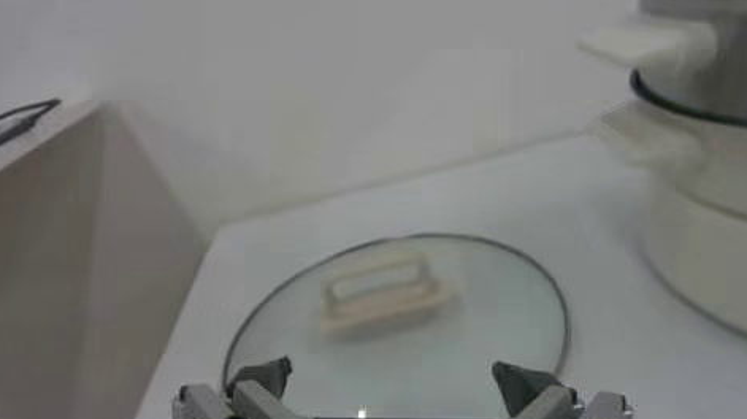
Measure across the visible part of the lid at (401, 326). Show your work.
Physical size ≈ 27.9 cm
Opposite edges: (243, 326), (568, 326)
Size in pixels = 568 − 243 = 325 px
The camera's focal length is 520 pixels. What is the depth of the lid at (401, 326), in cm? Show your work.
Distance from the camera = focal length × physical size / size in pixels = 520 × 27.9 / 325 = 44.6 cm
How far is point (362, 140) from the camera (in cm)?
65.4
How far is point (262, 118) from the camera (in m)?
0.633
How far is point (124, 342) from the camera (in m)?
0.787
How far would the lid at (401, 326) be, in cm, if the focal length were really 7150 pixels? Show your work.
Distance from the camera = focal length × physical size / size in pixels = 7150 × 27.9 / 325 = 613.8 cm
